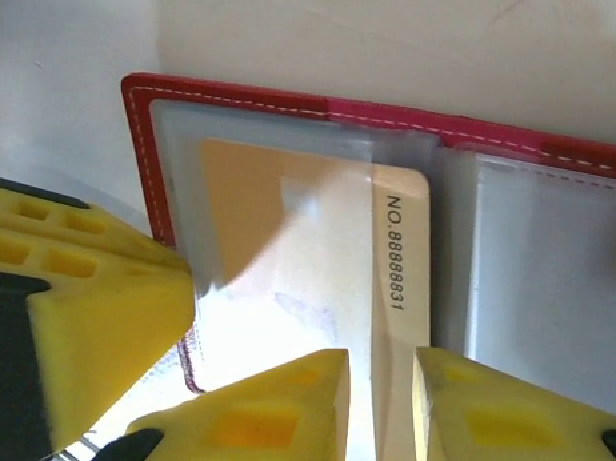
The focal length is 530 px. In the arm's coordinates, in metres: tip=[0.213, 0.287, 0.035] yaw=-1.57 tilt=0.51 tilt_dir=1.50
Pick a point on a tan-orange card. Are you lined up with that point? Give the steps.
Tan-orange card: pixel (398, 241)
Going straight down, the gripper lands at: (407, 341)
Gap right in the picture ~ -0.003 m
Gap up in the picture ~ 0.021 m
Picture right, in the arm's axes = (cos(yaw), sin(yaw)) = (cos(-1.57), sin(-1.57)) = (0.001, -1.000)
Picture up, in the arm's axes = (-sin(yaw), cos(yaw)) = (1.000, 0.001)
Move = gap right * picture right + gap up * picture up = -0.003 * (0.001, -1.000) + 0.021 * (1.000, 0.001) = (0.021, 0.003) m
Target = tip + move = (0.213, 0.287) + (0.021, 0.003) = (0.234, 0.290) m
Length of the move = sqrt(0.021**2 + 0.003**2) = 0.021 m
Lined up (within 0.02 m)? 0.021 >= 0.02, so no
